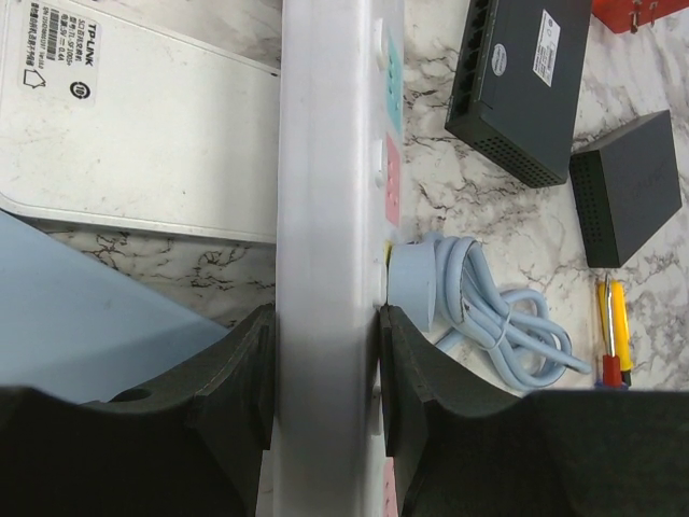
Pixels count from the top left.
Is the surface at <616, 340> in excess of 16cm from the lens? Yes
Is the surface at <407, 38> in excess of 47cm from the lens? No
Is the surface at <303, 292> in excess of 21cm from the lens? No
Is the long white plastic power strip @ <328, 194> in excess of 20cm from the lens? No
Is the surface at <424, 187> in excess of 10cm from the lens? Yes
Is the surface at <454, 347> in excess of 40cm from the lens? No
